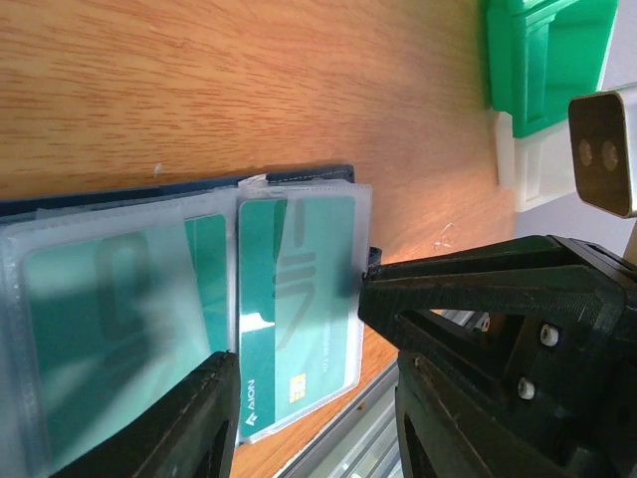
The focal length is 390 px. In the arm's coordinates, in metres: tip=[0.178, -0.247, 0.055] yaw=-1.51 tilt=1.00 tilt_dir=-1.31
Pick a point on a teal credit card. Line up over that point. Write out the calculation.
Teal credit card: at (297, 279)
Going straight down, the gripper lands at: (213, 329)
Offset right in the image ≈ 0.036 m
Offset up in the image ≈ 0.004 m
Image right, in the arm's axes = (cos(yaw), sin(yaw)) = (cos(-1.51), sin(-1.51)) = (0.061, -0.998)
Image up, in the arm's axes = (-sin(yaw), cos(yaw)) = (0.998, 0.061)
Move = offset right × image right + offset up × image up = 0.036 × (0.061, -0.998) + 0.004 × (0.998, 0.061) = (0.006, -0.036) m
New position = tip + move = (0.178, -0.247) + (0.006, -0.036) = (0.184, -0.283) m
Length of the move = √(0.006² + (-0.036)²) = 0.036 m
Lined up already (within 0.02 m)? 0.036 ≥ 0.02, so no
